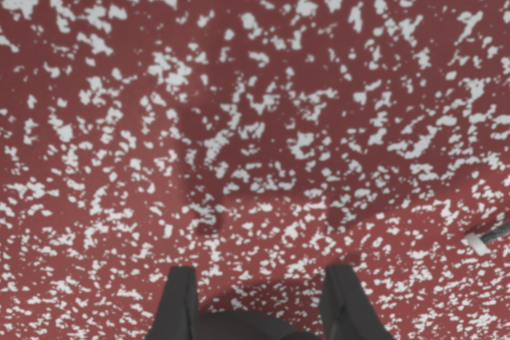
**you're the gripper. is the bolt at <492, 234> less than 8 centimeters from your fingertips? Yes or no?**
No

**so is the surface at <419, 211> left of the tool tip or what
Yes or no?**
No

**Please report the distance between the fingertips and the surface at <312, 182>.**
Around 4.4 centimeters

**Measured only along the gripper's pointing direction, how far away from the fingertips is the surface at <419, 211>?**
Around 3.0 centimeters

